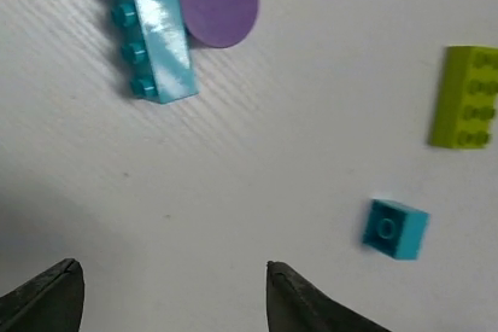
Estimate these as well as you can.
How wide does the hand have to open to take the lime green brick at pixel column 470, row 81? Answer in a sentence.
Side to side, the width of the lime green brick at pixel column 470, row 81 is about 0.037 m.
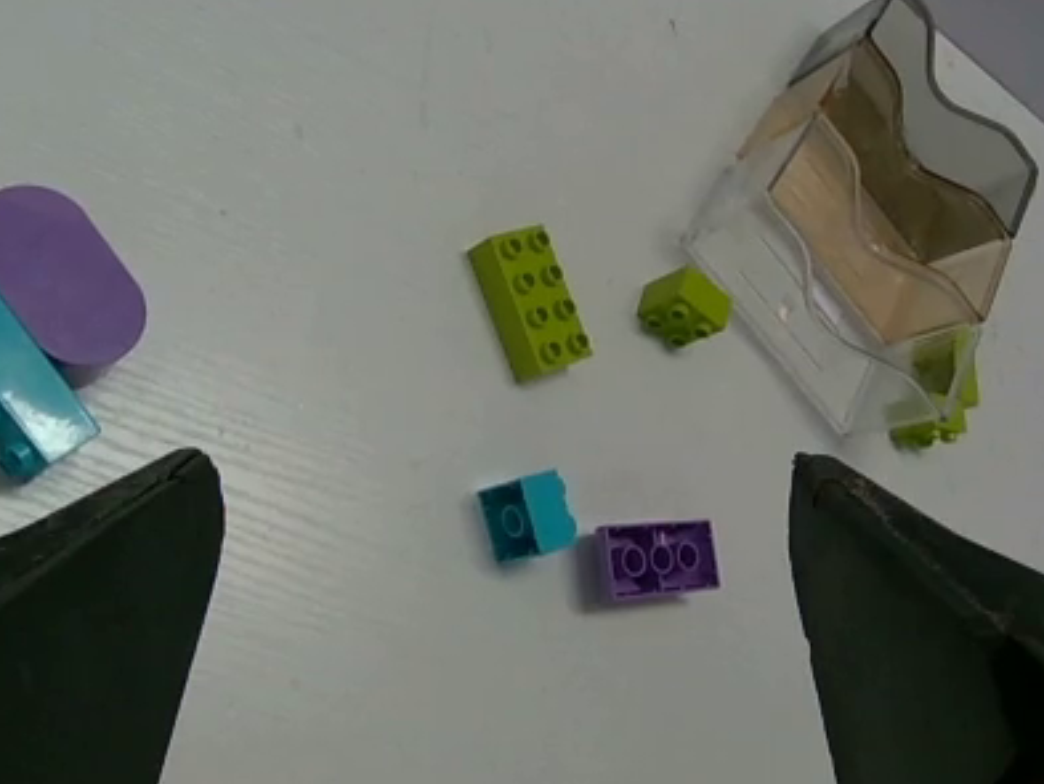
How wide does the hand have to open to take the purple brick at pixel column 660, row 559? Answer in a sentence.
Side to side, the width of the purple brick at pixel column 660, row 559 is about 0.030 m.
